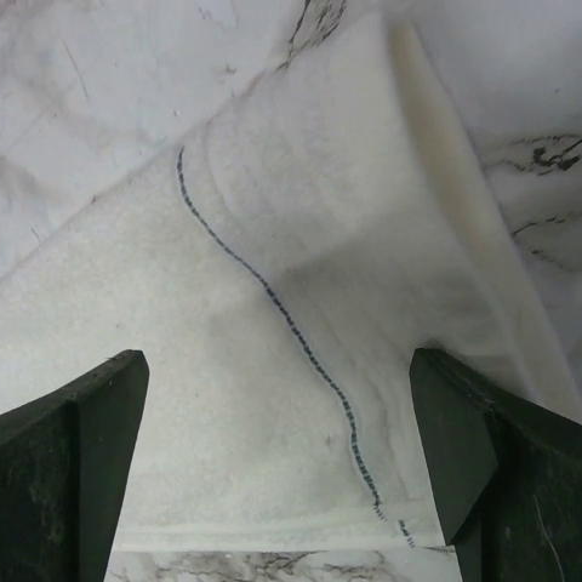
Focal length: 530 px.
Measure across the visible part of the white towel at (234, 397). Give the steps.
True size ~ 16.0 cm
Endpoints: (93, 204), (343, 547)
Size in pixels = sqrt((343 - 93)**2 + (547 - 204)**2) = 424 px
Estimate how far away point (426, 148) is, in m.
0.125
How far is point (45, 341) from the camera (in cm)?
24.6
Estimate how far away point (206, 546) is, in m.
0.246
